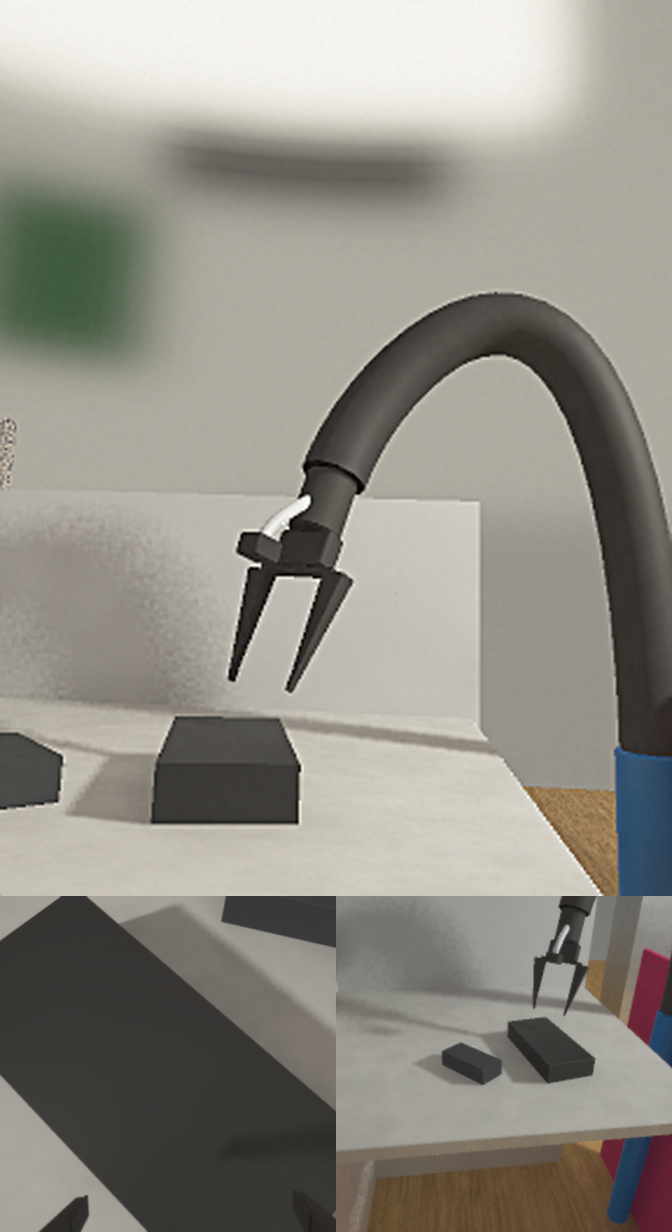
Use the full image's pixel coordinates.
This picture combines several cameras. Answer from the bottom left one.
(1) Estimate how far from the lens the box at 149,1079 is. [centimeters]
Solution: Roughly 16.7 cm from the viewpoint.
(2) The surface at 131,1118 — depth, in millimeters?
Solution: Its depth is about 162 mm.
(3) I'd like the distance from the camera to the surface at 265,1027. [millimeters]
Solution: Close to 221 mm.
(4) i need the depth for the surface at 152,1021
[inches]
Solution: About 7.0 in.
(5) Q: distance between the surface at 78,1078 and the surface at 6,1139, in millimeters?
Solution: I get 79 mm.
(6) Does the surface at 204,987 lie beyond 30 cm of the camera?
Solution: No
